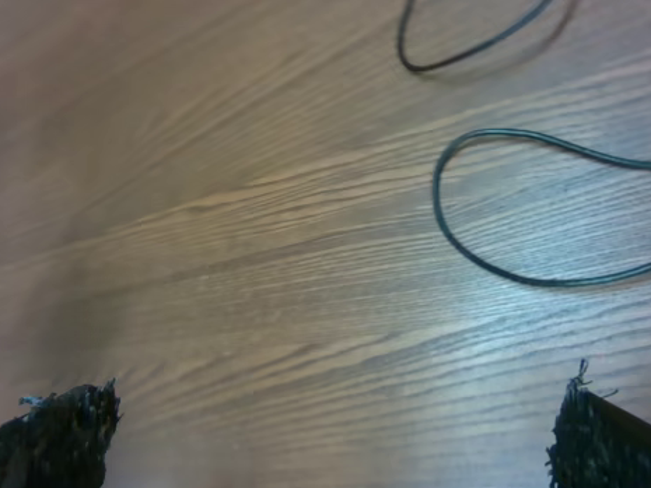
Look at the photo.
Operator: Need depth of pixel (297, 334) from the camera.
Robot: It's roughly 15.6 in from the lens.
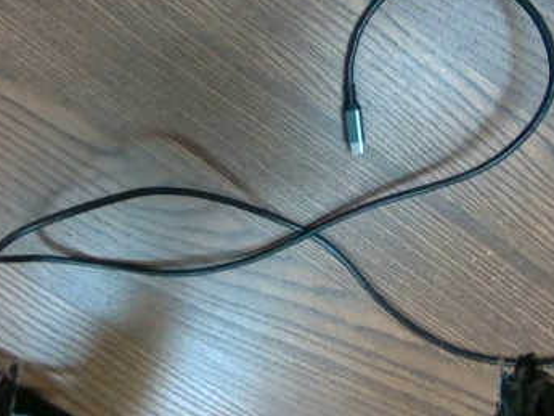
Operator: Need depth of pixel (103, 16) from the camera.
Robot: It's roughly 12.5 in from the lens.
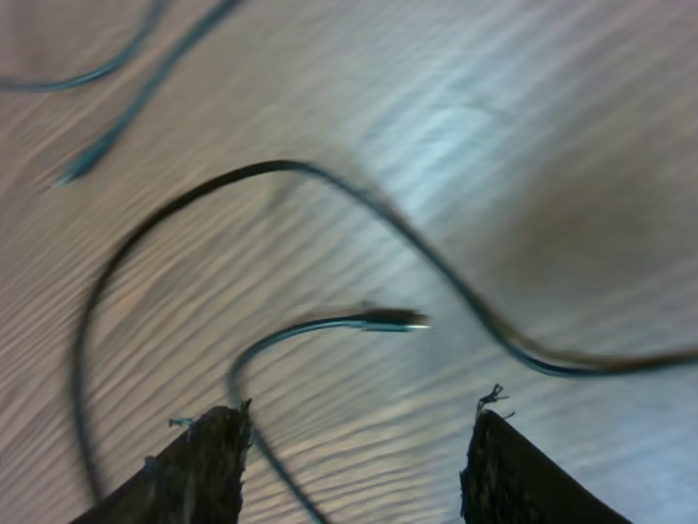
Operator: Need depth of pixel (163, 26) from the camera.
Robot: It's roughly 9.3 in from the lens.
